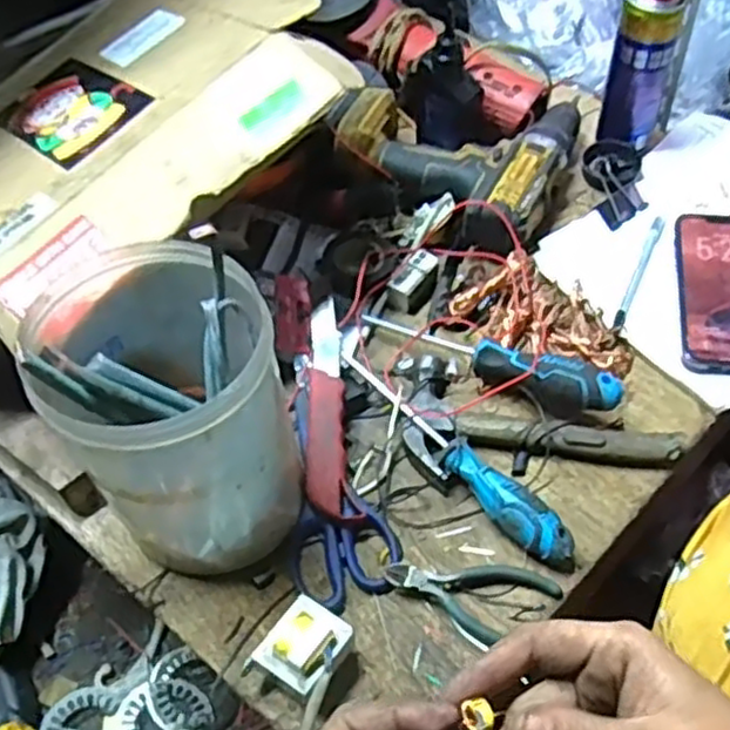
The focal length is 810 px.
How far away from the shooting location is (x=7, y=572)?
2.717ft

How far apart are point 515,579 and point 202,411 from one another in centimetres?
24.2

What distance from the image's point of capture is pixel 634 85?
754 millimetres

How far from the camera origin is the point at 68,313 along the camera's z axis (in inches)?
20.00

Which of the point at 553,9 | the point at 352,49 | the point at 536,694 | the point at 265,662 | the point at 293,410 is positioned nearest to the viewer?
the point at 536,694

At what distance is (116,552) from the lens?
0.572 meters

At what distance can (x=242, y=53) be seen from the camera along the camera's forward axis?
602 millimetres

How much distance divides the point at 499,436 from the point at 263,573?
197 millimetres

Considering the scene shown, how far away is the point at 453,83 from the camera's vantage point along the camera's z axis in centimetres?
74.6

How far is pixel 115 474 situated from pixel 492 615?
0.836ft

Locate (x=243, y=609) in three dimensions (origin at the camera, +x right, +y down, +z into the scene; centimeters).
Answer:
(-8.2, 16.6, 53.9)

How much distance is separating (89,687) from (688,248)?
717 millimetres

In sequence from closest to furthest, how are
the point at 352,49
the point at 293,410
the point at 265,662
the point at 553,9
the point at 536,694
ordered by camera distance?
the point at 536,694, the point at 265,662, the point at 293,410, the point at 352,49, the point at 553,9

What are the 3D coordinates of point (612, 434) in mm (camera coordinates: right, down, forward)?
(181, 52, 583)

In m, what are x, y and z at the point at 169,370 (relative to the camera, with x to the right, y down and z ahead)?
(-0.130, 0.006, 0.559)

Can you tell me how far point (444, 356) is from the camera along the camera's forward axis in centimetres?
65.4

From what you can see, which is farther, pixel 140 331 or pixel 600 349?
pixel 600 349

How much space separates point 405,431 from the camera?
59.4 cm

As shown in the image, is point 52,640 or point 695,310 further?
point 52,640

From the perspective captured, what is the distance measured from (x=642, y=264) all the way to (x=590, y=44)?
0.346 meters

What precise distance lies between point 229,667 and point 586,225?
474mm

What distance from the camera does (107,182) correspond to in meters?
0.562
